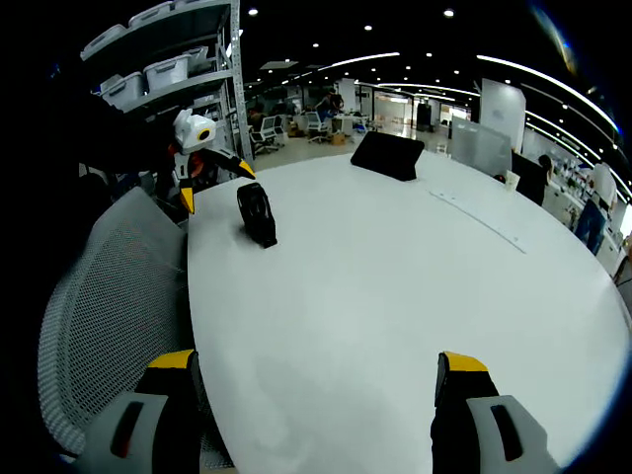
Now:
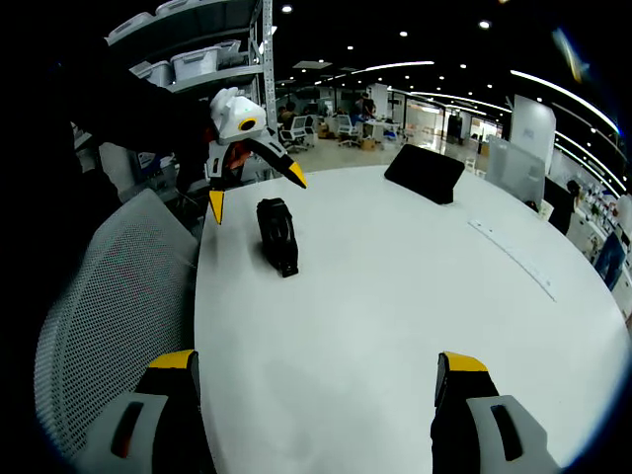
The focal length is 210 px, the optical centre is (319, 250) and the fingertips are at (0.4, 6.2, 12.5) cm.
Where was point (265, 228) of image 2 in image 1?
[245, 208]
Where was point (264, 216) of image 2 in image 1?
[244, 197]
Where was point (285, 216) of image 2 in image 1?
[262, 196]
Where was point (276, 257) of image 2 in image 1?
[256, 233]
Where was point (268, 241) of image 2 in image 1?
[248, 218]
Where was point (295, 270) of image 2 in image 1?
[275, 241]
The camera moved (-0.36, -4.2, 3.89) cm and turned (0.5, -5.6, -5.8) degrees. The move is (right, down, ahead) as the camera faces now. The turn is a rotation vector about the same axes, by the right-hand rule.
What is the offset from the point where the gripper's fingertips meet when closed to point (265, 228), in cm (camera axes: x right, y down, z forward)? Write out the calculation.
Same point in image 1: (245, 208)
Lens distortion: too large to triangulate
Depth by eye ≈ 30.2 cm
Right of the camera ≈ -8.0 cm
Down from the camera ≈ -3.2 cm
Offset = (right, down, depth) - fingertips = (-8.0, -3.2, 30.2) - (0.4, 6.2, 12.5) = (-8.4, -9.4, 17.7) cm
Between the fingers? no
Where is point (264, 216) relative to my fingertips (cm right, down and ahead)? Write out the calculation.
Same point in image 1: (244, 197)
Lens distortion: too large to triangulate
Depth by eye ≈ 30.3 cm
Right of the camera ≈ -8.3 cm
Down from the camera ≈ -5.0 cm
Offset = (right, down, depth) - fingertips = (-8.3, -5.0, 30.3) - (0.4, 6.2, 12.5) = (-8.7, -11.2, 17.8) cm
Between the fingers? no
